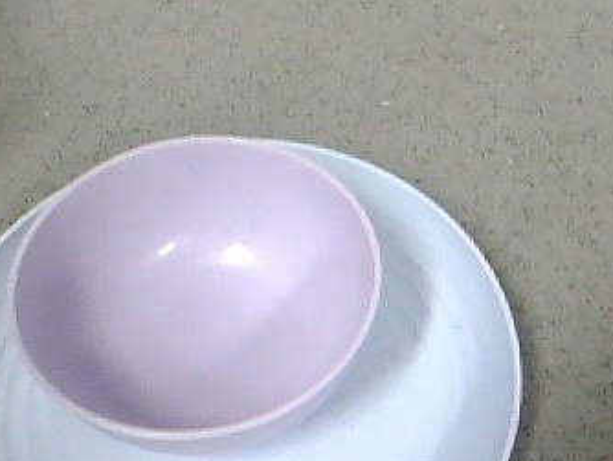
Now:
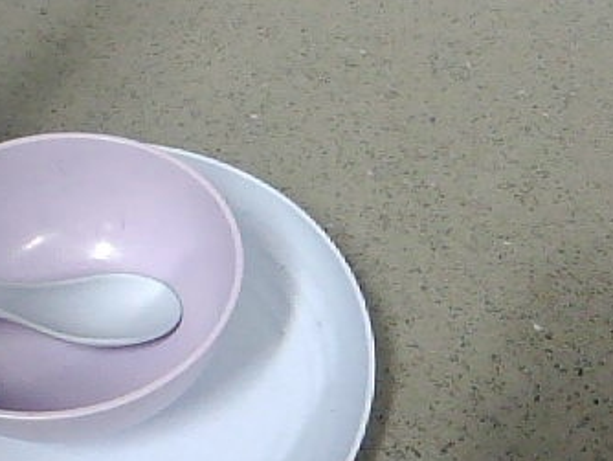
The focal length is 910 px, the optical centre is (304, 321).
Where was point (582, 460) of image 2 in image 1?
out of view
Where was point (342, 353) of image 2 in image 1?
[484, 360]
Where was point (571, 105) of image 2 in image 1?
out of view
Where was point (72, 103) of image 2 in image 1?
[201, 95]
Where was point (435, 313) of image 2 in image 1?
[584, 313]
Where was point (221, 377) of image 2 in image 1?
[356, 384]
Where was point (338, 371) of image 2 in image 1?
[480, 380]
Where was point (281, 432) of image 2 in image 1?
[420, 443]
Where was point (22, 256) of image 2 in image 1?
[156, 262]
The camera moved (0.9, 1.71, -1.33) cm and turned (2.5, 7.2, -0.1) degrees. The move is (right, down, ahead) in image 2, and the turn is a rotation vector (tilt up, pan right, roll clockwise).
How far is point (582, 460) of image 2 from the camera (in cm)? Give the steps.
In image 1: out of view, so can't triangulate
Estimated depth ≈ 36.5 cm
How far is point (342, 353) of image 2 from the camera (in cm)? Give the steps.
In image 1: (484, 360)
Lens distortion: small
Without the rotation = (484, 360) rotated by (-2.5, -7.2, 0.1) degrees = (368, 399)
Shift in y = 399 - 353 = 46 px
Pixels from centre = 399 - 321 = 78 px
Depth = (focal length · move down - pixels from centre · move ahead) / shift = (910 · 1.71 - 78 · (-1.33)) / 46 = (1556.1 - (-103.74)) / 46 = 1659.84 / 46 = 36.1 cm
